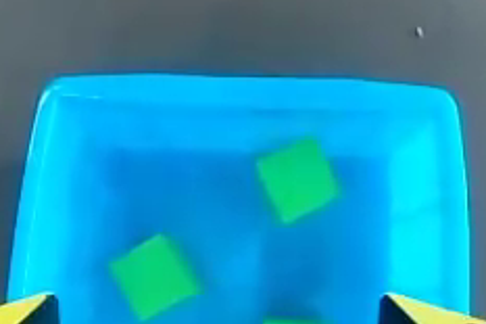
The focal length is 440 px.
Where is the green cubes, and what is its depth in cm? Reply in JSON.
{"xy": [155, 274], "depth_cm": 19.0}
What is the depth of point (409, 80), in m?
0.238
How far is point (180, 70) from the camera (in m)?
0.248
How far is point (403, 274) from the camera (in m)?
0.189
